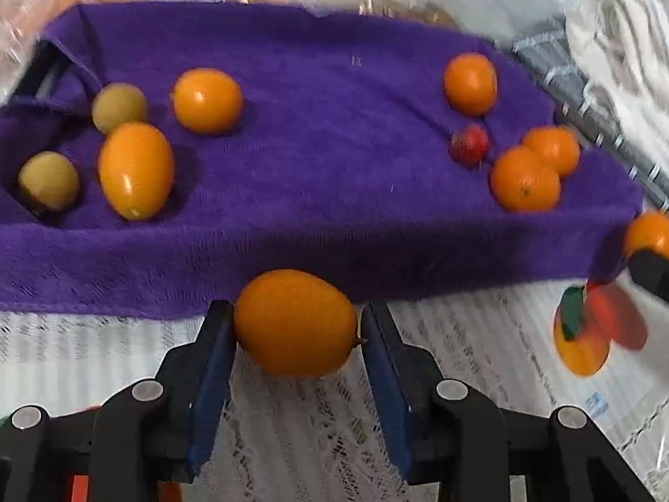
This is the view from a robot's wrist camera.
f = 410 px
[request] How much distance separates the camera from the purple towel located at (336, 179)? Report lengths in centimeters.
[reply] It's roughly 19.7 centimeters from the lens.
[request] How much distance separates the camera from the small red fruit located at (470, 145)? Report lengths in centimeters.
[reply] It's roughly 21.5 centimeters from the lens.
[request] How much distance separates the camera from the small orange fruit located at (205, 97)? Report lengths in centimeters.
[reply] It's roughly 18.6 centimeters from the lens.
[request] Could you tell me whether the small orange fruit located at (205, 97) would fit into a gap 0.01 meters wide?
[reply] No.
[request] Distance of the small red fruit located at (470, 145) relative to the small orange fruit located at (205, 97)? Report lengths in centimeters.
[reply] approx 14.3 centimeters
